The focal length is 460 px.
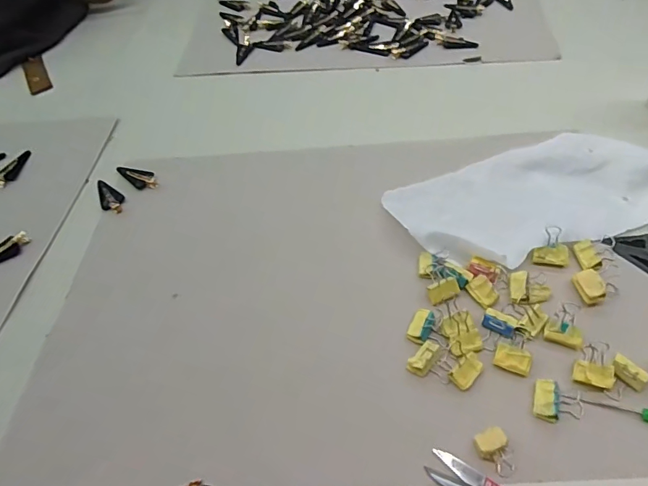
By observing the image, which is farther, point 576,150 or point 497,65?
point 497,65

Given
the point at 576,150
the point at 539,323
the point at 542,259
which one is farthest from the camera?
the point at 576,150

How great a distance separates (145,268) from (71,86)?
1.269 ft

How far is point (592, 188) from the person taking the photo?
1.487 ft

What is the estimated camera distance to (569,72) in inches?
22.84

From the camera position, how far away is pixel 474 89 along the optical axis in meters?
0.591

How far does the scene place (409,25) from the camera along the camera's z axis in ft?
2.235

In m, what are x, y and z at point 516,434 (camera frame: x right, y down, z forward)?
(0.144, 0.142, 0.333)

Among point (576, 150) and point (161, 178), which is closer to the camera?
point (576, 150)

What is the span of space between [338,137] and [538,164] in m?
0.250

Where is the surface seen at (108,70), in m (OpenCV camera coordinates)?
(-0.304, -0.248, 0.668)

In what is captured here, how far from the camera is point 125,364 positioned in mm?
437

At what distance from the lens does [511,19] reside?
0.659 m

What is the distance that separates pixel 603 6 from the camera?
0.649m

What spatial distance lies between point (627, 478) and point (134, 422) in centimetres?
40.4

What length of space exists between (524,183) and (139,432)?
45.0cm

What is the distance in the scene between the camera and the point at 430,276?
41.8cm

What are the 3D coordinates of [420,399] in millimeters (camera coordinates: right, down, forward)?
(78, 123, 359)

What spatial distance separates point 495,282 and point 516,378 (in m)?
0.085

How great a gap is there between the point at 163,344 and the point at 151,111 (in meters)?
0.338

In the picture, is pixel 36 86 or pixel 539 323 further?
pixel 36 86

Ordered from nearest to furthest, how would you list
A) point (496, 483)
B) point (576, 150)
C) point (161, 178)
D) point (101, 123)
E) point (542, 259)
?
1. point (496, 483)
2. point (542, 259)
3. point (576, 150)
4. point (161, 178)
5. point (101, 123)

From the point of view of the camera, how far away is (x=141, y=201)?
21.30 inches
